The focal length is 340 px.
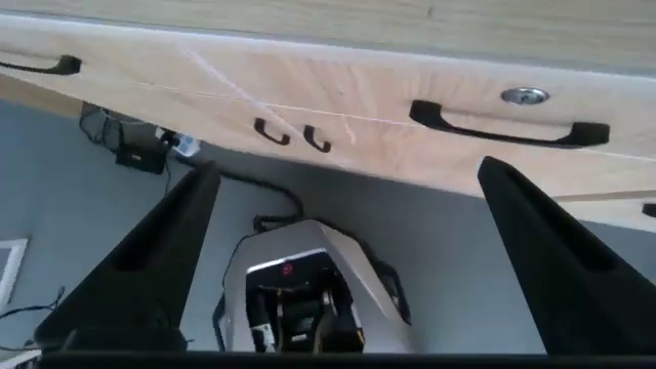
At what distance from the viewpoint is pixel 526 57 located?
0.173m

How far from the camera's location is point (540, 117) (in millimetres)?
246

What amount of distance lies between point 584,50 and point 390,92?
0.383ft

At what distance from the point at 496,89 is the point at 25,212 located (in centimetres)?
167.1

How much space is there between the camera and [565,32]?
0.560 ft

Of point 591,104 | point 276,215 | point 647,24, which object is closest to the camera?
point 647,24

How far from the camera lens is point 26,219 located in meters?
1.278

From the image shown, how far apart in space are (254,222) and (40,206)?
878 mm

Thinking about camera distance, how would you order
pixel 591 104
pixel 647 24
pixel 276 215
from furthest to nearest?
pixel 276 215, pixel 591 104, pixel 647 24

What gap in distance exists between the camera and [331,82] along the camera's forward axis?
24.8 centimetres

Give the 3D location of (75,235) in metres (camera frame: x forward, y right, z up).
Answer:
(1.241, -0.939, -0.199)

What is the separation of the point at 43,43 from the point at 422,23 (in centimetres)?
29.7

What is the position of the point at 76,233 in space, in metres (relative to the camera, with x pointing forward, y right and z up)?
(1.241, -0.935, -0.191)

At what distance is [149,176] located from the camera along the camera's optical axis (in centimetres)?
120.0

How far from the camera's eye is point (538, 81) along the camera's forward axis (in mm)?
190

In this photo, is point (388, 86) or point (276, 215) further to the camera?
point (276, 215)

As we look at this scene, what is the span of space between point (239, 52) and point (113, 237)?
4.141 feet

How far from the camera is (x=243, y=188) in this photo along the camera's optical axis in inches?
44.97

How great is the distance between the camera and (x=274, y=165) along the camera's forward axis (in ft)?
3.688

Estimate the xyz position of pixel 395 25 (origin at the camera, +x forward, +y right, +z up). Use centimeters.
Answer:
(18.3, 3.8, 8.7)

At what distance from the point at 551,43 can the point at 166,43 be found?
0.234 m

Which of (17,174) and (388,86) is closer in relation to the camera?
(388,86)

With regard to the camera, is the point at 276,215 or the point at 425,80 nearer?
the point at 425,80
